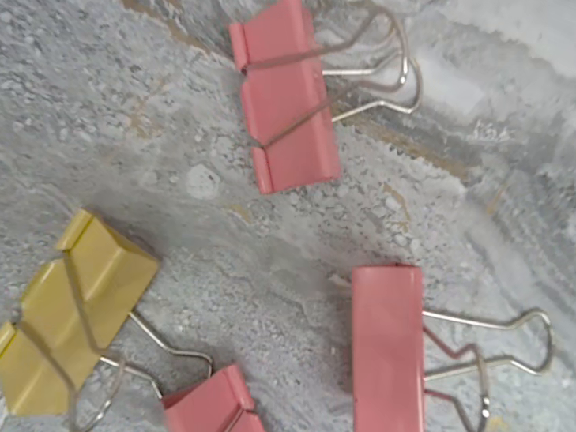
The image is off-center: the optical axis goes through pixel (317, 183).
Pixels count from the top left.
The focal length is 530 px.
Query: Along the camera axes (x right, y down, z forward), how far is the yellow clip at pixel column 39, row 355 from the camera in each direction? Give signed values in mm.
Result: (-71, 38, 141)
